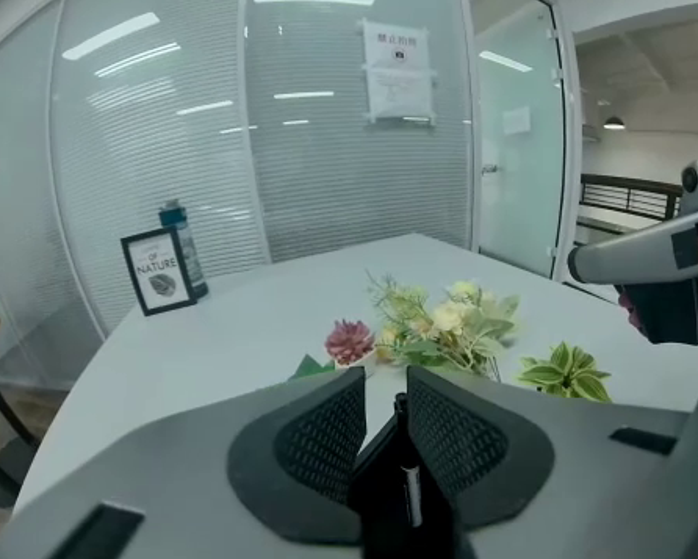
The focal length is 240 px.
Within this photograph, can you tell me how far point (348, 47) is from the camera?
0.744 meters

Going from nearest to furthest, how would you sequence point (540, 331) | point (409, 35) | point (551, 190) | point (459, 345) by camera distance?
point (459, 345) → point (540, 331) → point (409, 35) → point (551, 190)

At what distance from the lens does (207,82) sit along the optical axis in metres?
0.717

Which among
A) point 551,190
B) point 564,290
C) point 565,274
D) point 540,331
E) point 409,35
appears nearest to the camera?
point 540,331

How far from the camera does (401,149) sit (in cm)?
96.6

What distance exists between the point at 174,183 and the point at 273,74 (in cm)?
61.2

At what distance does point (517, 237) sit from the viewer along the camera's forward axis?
1.638m

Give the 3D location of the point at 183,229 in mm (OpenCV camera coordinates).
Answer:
(-425, -116, 547)

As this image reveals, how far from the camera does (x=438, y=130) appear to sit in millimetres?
951

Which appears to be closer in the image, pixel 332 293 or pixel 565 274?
pixel 332 293

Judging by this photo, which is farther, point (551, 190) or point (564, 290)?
point (551, 190)

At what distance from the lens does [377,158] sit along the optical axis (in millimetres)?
970

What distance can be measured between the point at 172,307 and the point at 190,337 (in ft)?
0.577

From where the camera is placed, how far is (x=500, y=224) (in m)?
1.746

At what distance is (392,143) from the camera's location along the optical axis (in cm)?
94.8

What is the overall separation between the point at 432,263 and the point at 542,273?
162.8 cm

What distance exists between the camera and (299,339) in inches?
16.03

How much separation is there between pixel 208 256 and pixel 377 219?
78.6 centimetres

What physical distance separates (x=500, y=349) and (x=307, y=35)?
1262mm

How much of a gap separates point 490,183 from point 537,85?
899mm

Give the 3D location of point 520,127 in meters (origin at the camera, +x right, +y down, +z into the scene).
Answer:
(1.297, -1.160, 1.289)

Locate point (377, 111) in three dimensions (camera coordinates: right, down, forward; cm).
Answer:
(10.8, -73.7, 87.9)
